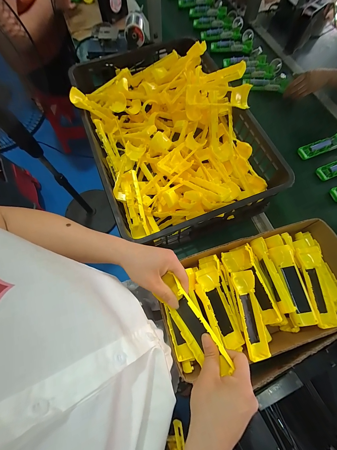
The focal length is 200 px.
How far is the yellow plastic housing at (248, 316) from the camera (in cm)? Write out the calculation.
Endpoints: (242, 271), (263, 360)
Real span ≈ 18.4 cm
Span in the image = √((263 - 242)² + (360 - 271)²) = 91 px
Depth = focal length · real span / span in the image = 200 · 18.4 / 91 = 40.4 cm
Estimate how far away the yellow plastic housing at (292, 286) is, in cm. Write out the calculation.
Endpoints: (277, 245), (306, 326)
Real span ≈ 18.3 cm
Span in the image = √((306 - 277)² + (326 - 245)²) = 86 px
Depth = focal length · real span / span in the image = 200 · 18.3 / 86 = 42.6 cm
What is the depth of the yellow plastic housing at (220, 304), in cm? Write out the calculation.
Endpoints: (202, 269), (233, 350)
Real span ≈ 18.0 cm
Span in the image = √((233 - 202)² + (350 - 269)²) = 87 px
Depth = focal length · real span / span in the image = 200 · 18.0 / 87 = 41.4 cm
